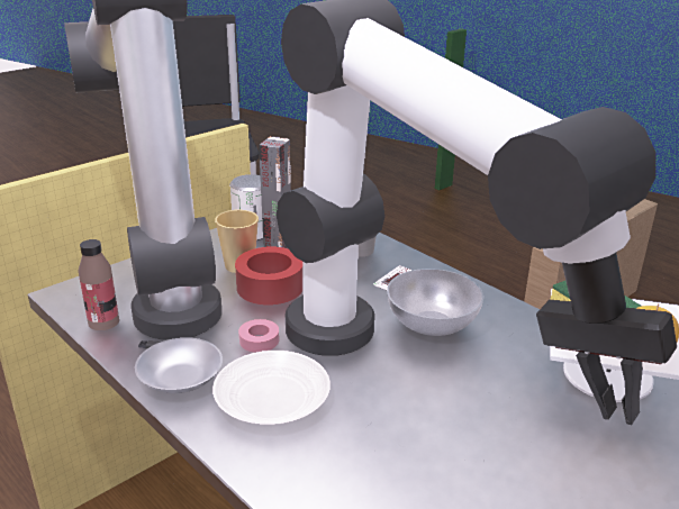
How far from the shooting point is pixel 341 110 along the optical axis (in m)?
0.940

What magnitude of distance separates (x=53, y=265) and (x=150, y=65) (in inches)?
26.05

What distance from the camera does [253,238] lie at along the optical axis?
1.297 metres

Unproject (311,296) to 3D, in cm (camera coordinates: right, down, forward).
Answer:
(-4.1, 6.2, 109.7)

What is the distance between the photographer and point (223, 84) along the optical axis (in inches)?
111.36

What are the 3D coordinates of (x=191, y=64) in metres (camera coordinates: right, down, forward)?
(-0.547, -0.703, 2.764)

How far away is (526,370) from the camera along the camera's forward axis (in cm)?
108.0

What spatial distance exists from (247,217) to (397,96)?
1.901ft

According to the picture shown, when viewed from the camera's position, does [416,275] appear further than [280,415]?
Yes

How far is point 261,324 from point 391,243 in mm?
381

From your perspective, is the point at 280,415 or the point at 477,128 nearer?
the point at 477,128

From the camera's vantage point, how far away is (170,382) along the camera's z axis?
104.0cm

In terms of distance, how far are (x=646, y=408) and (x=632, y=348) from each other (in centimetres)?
33.9

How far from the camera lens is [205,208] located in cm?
171.4

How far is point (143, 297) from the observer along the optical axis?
117.9 centimetres

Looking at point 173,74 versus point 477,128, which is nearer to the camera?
point 477,128

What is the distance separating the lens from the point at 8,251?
4.690 ft

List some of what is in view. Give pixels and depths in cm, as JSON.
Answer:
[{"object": "cup", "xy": [236, 237], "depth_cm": 127.6}, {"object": "bowl", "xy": [179, 364], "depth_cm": 107.7}]
